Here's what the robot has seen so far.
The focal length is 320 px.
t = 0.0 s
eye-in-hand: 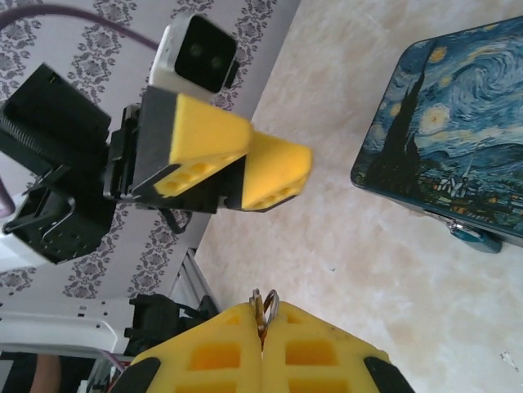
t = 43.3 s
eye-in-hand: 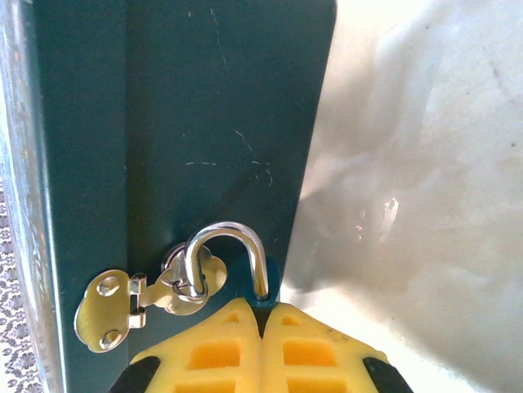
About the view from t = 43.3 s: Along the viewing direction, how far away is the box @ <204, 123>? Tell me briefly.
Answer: Around 7.6 centimeters.
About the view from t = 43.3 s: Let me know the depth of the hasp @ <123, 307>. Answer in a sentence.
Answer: It's 8.0 centimeters away.
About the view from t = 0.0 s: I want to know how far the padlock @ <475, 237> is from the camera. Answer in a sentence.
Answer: The depth is 22.1 centimeters.
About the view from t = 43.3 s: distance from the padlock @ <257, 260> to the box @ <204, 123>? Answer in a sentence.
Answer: The distance is about 3.8 centimeters.
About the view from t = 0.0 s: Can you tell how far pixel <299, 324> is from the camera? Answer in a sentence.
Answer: The camera is 7.7 centimeters from pixel <299, 324>.
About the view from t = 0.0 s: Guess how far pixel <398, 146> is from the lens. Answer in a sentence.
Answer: I'd estimate 24.3 centimeters.
